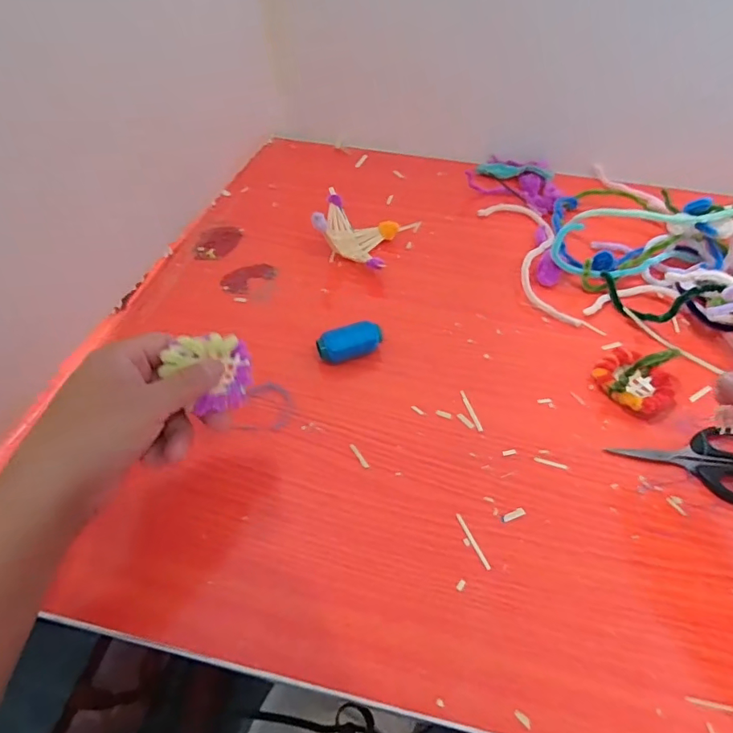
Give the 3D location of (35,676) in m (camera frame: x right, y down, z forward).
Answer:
(-0.592, 0.555, 0.868)

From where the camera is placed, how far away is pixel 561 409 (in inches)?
15.45

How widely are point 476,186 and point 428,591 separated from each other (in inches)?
18.40

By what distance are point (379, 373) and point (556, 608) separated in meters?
0.214

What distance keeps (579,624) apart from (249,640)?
7.89 inches

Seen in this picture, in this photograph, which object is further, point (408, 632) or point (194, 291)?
point (194, 291)

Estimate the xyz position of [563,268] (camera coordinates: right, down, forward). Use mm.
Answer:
(194, -96, 476)

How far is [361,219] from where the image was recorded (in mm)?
566

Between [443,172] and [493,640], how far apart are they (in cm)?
51.7

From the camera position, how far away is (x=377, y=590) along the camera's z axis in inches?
12.13

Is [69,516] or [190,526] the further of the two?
[190,526]

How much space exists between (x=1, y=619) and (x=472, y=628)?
0.815 feet

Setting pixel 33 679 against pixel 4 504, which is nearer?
pixel 4 504

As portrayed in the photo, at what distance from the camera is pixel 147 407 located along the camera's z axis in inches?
10.81

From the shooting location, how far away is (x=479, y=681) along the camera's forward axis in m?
0.280

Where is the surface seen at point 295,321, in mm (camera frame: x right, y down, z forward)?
(-67, -42, 454)

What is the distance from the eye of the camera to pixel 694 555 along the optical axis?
1.068ft

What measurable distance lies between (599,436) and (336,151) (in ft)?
1.592

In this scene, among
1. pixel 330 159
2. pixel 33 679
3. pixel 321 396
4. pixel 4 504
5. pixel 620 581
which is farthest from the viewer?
pixel 33 679

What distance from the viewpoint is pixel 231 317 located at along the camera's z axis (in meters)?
0.452

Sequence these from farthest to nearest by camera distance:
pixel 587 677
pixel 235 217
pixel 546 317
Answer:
pixel 235 217 > pixel 546 317 > pixel 587 677

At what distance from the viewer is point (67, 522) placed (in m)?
0.241

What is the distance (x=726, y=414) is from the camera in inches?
12.62
